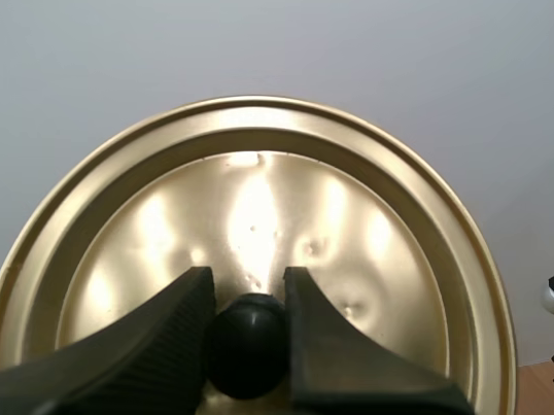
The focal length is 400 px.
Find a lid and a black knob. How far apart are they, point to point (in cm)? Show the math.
Lid: pixel (247, 186), depth ≈ 15.1 cm
Black knob: pixel (247, 351), depth ≈ 11.1 cm
Gap in the image plane ≈ 4.6 cm
Depth gap = 15.1 − 11.1 = 4.0 cm
Straight-line distance = √(gap in the image plane² + depth gap²) = √(4.6² + 4.0²) = 6.1 cm
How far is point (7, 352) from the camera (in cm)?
12.8
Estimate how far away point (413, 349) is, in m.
0.138
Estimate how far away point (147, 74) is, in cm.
43.5
